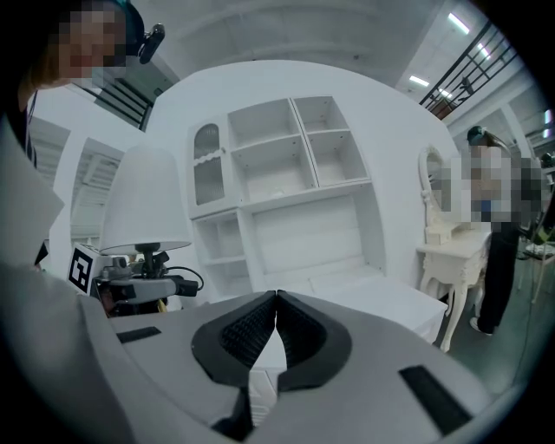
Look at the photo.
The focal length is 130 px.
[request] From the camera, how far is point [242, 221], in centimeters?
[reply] 62.8 centimeters.
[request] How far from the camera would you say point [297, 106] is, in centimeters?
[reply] 69.2 centimeters.
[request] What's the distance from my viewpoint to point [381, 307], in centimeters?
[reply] 37.5 centimeters.
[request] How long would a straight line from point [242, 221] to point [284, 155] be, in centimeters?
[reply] 49.9 centimeters.
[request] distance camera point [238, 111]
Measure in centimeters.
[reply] 65.5 centimeters.
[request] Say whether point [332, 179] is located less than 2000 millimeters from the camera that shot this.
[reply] Yes.
